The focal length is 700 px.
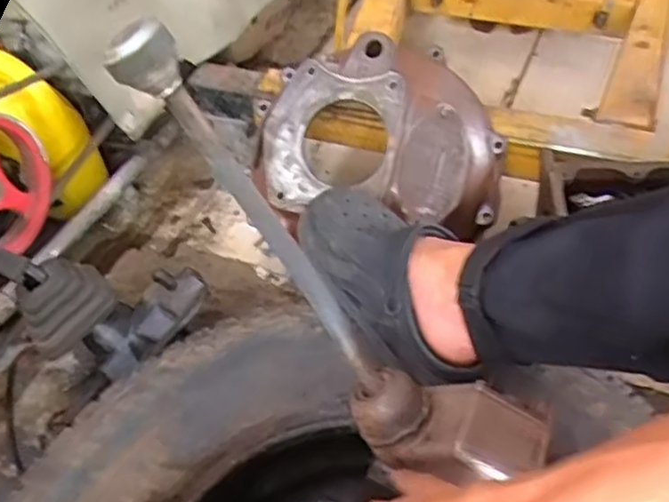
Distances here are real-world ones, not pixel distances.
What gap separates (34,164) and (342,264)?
1.479 feet

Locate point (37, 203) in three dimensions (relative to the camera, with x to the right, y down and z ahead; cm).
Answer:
(-38.2, -6.1, 89.9)

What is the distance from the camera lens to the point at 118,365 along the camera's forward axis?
814 mm

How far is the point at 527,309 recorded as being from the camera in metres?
0.566

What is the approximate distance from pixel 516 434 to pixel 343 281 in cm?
22.9

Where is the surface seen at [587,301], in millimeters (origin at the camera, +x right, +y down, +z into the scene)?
(192, 38, 526)

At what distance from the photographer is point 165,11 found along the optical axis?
3.458 ft

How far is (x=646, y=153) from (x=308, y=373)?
55.2cm

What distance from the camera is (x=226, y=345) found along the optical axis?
724mm

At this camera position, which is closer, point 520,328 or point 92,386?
point 520,328

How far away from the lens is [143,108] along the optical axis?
103.7cm

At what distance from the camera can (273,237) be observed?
0.478 meters

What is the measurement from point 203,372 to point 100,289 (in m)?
0.202

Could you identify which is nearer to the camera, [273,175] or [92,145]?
[273,175]

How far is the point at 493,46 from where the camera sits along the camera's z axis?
137.3cm

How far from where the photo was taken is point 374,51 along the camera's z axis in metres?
0.835

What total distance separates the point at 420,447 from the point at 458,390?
5.8 centimetres

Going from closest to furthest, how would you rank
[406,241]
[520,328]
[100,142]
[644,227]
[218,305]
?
[644,227], [520,328], [406,241], [218,305], [100,142]

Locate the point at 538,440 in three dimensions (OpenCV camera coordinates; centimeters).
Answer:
(15.9, 14.7, 53.9)

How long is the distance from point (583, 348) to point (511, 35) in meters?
0.929

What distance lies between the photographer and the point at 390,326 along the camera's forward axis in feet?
2.151

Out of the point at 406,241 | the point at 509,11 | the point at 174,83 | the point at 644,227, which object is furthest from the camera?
the point at 509,11
